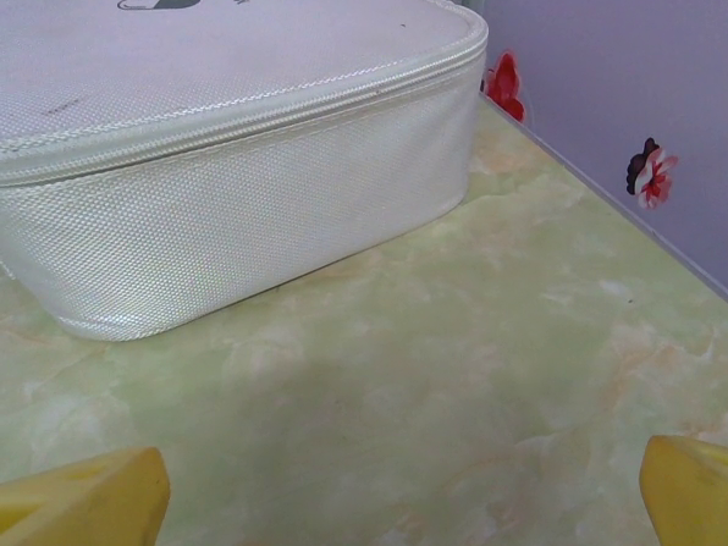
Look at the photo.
The gripper must shift which way to line up with the white box seen at (210, 142), left or right? Reply in plain English.

For the white box seen at (210, 142), it's left.

Project the fingertip-to-white box seen at (210, 142) vector onto the approach axis: how long is it? (Unit: inches) Reply in plain English.

Roughly 3.9 inches ahead of the tips.

